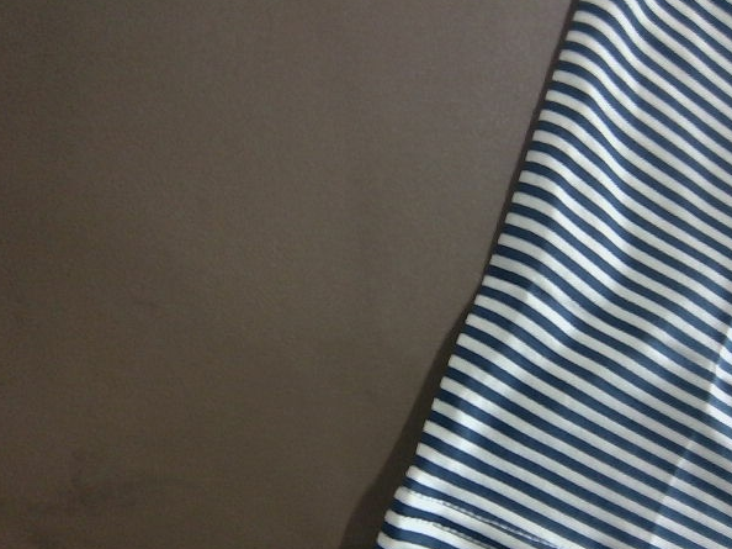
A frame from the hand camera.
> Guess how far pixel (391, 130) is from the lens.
16.0 centimetres.
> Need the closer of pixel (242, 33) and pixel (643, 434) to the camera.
Pixel (242, 33).
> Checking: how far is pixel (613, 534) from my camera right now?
17.4 centimetres.
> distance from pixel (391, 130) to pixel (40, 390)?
11.2 centimetres.
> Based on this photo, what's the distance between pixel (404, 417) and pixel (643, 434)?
7.8 centimetres.
